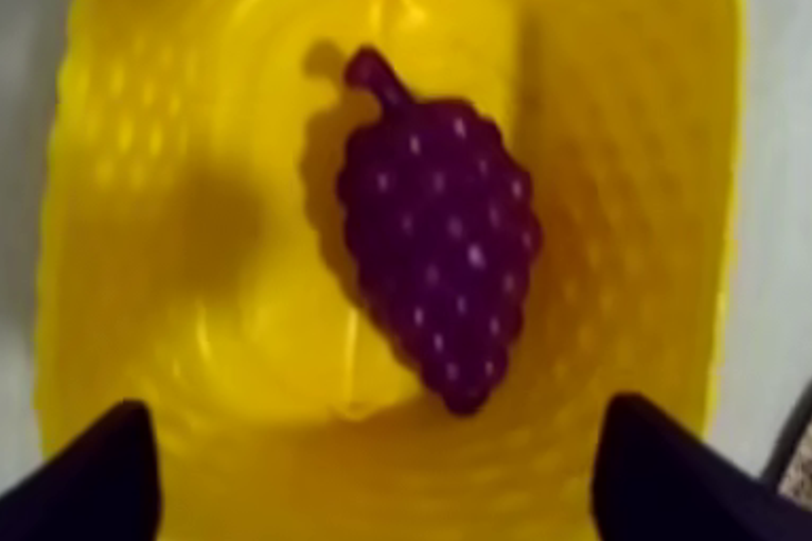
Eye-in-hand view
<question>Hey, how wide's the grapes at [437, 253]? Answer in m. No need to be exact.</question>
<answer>I'd put it at 0.07 meters.</answer>
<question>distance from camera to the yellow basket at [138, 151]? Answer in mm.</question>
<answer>The depth is 266 millimeters.</answer>
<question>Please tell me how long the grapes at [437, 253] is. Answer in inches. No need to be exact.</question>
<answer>Roughly 4 inches at its longest.</answer>
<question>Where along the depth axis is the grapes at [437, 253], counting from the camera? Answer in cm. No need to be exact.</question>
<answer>It's about 27 centimeters away.</answer>
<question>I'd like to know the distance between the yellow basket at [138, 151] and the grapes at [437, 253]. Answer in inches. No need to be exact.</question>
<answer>About 4 inches, straight-line.</answer>
